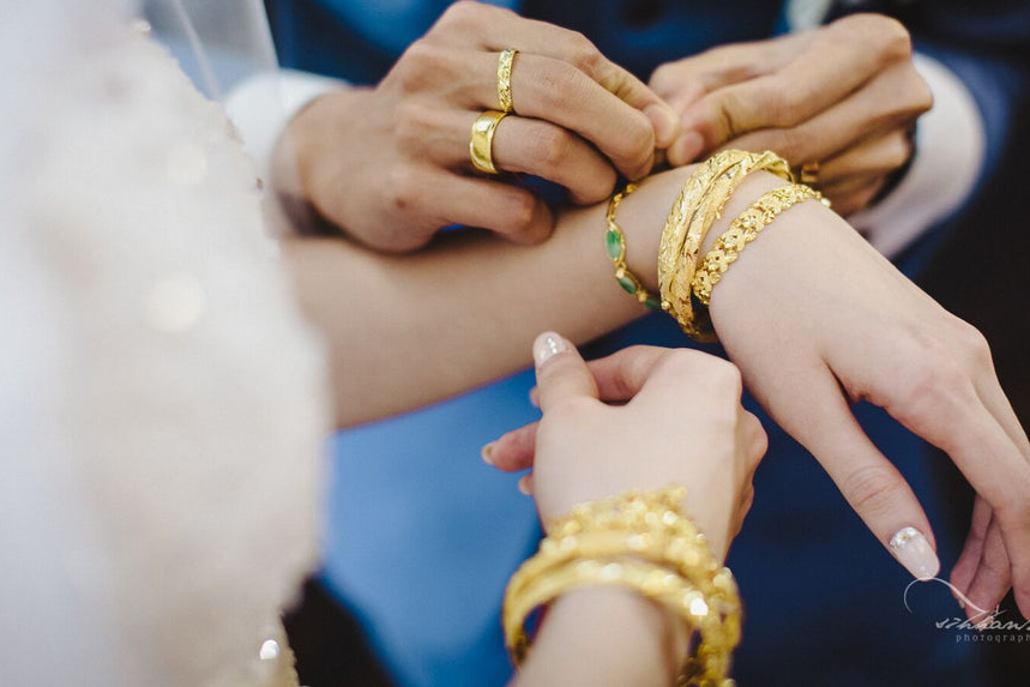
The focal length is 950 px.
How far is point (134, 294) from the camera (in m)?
0.255
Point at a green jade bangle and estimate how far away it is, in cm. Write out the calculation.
Position in the image: (621, 253)
Endpoints: (610, 196), (650, 311)
Size in the image = √((650 − 610)² + (311 − 196)²) = 122 px
Physical size ≈ 4.0 cm
Depth = focal length × physical size ÷ size in the image = 950 × 4.0 ÷ 122 = 31.1 cm
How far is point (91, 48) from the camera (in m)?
0.273
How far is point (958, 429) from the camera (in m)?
0.257
